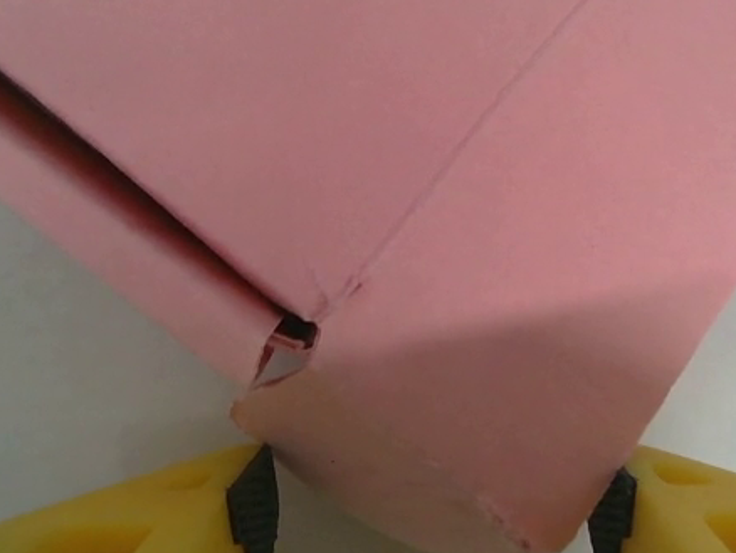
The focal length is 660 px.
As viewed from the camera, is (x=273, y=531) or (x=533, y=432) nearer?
(x=533, y=432)

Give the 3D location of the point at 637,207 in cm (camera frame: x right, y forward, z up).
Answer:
(3.1, 7.4, 0.8)

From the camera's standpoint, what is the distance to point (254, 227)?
0.066 metres

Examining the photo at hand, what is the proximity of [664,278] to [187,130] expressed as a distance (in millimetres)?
55

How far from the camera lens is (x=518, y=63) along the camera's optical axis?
0.071 meters

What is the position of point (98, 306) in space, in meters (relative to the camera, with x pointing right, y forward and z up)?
(-0.041, 0.105, -0.004)

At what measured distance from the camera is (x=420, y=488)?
0.077 m

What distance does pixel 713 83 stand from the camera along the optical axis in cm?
7.5

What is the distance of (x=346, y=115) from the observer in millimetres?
68

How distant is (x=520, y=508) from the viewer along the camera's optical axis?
7.2cm

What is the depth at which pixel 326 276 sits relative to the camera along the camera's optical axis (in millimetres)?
68

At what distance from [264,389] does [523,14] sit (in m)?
0.051

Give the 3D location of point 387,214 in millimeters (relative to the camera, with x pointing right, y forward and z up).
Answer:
(2, 69, 7)

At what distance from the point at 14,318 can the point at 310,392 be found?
0.189 feet

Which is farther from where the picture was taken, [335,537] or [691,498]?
[335,537]

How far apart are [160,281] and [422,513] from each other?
43mm

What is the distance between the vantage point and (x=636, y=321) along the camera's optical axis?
74 millimetres

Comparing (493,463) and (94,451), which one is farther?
(94,451)

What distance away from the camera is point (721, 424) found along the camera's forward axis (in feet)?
0.371

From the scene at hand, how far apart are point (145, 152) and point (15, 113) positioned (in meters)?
0.013
